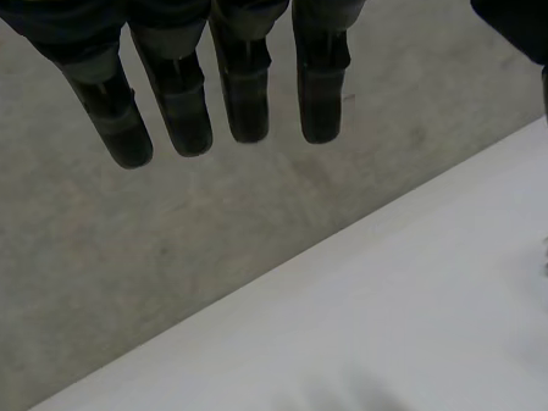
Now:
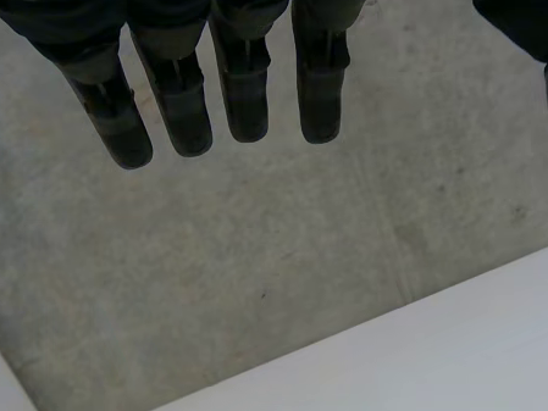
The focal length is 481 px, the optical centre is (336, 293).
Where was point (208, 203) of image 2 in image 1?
[85, 158]
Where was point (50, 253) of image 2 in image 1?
out of view
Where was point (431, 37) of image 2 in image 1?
out of view
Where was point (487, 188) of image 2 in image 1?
[381, 113]
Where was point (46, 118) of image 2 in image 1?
out of view
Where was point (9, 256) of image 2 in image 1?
out of view
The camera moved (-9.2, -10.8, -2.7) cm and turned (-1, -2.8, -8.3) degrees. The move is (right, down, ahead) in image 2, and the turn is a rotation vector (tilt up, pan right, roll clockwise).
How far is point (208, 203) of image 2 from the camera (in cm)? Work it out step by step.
In image 1: (85, 158)
Lens distortion: small
Corrected for the turn = (85, 158) rotated by (1, 2.8, 8.3) degrees = (135, 119)
Disparity in y = 119 - 203 = -84 px
Pixels from centre = 119 - 293 = -174 px
Depth = (focal length * move down - pixels from centre * move ahead) / disparity = (481 * (-10.8) - (-174) * (-2.7)) / (-84) = (-5194.8 - 469.8) / (-84) = -5664.6 / (-84) = 67.4 cm
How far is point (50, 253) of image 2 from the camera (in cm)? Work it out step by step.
In image 1: out of view, so can't triangulate
Estimated depth: about 64.0 cm
